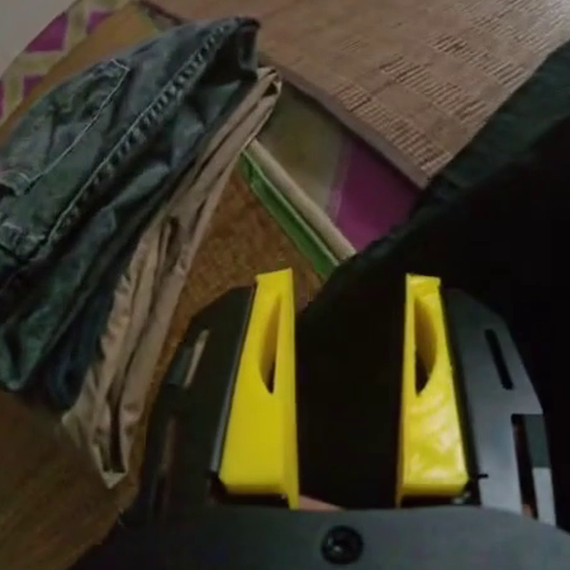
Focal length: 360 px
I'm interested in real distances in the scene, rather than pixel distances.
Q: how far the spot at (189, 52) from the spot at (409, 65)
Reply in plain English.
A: Roughly 8.7 inches in a straight line.
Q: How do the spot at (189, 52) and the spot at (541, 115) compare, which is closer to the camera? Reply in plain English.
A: That would be the spot at (541, 115).
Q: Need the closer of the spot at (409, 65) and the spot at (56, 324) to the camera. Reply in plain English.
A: The spot at (56, 324) is closer.
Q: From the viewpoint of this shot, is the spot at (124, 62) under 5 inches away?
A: No
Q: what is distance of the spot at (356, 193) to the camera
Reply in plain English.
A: Somewhere near 11.5 inches.
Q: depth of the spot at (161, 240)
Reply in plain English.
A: Roughly 12.3 inches from the viewpoint.
